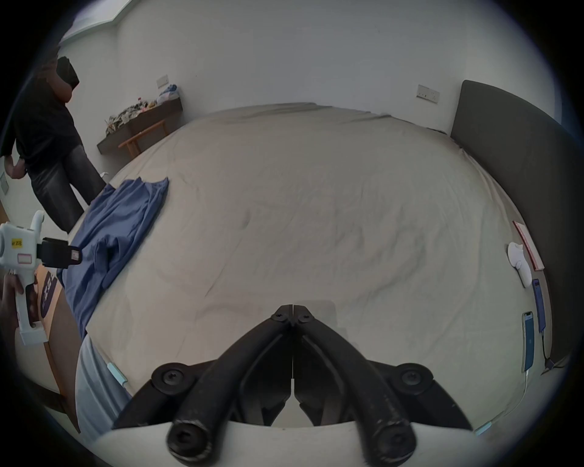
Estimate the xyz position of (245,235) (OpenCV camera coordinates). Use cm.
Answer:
(-7.6, 0.2, 27.2)

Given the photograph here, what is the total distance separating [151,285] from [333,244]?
303mm

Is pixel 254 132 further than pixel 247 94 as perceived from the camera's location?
No

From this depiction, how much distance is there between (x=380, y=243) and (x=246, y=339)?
24.4 centimetres

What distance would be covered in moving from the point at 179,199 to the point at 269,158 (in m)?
0.257

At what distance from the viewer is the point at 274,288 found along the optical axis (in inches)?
8.44

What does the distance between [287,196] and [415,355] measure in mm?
334

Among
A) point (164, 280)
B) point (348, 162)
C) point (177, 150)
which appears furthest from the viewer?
point (177, 150)

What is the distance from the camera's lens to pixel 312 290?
0.691ft

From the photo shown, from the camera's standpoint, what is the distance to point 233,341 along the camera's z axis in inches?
6.73

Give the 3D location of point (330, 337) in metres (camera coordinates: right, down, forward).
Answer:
(0.018, 0.049, 0.071)

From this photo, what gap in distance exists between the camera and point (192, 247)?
0.853 feet

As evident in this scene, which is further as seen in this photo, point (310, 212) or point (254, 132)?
point (254, 132)

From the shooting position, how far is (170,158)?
1.779 ft

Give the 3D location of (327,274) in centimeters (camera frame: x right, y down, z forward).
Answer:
(4.7, 5.4, 22.4)

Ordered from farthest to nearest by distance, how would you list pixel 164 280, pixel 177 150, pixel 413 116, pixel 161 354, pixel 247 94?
pixel 247 94 → pixel 413 116 → pixel 177 150 → pixel 164 280 → pixel 161 354

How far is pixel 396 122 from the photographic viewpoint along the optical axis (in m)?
0.790

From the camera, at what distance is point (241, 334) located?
17.7 centimetres

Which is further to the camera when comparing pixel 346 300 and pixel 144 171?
pixel 144 171

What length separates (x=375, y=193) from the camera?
33.1 cm

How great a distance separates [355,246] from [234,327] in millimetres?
202

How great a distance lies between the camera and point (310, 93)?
37.53 inches

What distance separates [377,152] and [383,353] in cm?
53.1
